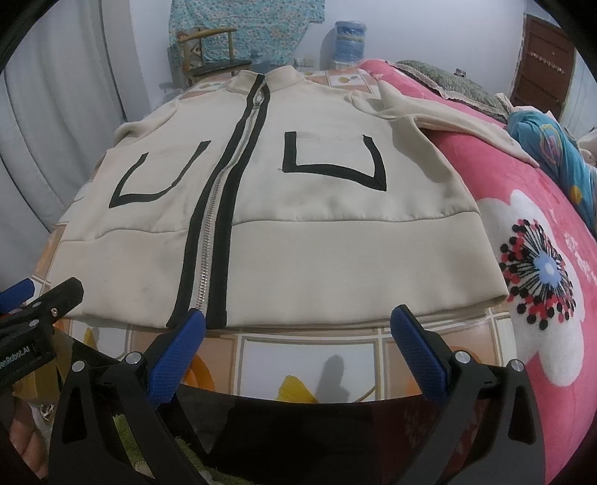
Compute the depth of pixel column 281, row 127 in camera coordinates. Report lengths in centimetres. Leave out the unit.
=> 30.7
Compute the depth of pixel column 196, row 69 in camera coordinates. Report lengths in centimetres. Leave out the unit.
=> 118.6
Compute the depth of pixel column 462, row 113 in camera coordinates. Report lengths in centimetres. Leave out the unit.
=> 31.0
Compute the depth of pixel column 262, row 187 in camera coordinates. Report lengths in centimetres. Leave out the unit.
=> 22.7
